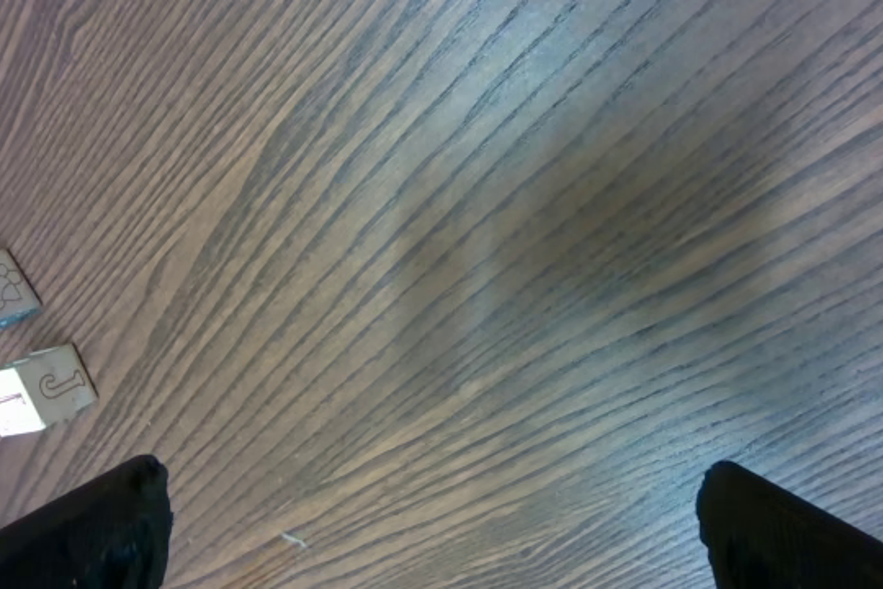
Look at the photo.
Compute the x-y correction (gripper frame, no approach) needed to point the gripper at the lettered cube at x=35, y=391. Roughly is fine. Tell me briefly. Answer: Move 0.18 meters to the left and 0.07 meters down.
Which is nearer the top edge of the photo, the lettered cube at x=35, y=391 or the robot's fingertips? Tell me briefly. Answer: The lettered cube at x=35, y=391 is nearer the top of the photo than the robot's fingertips.
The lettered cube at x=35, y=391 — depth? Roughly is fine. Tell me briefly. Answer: Close to 0.23 meters.
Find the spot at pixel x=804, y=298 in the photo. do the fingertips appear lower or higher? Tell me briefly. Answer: In the photo, the fingertips appear lower than the spot at pixel x=804, y=298.
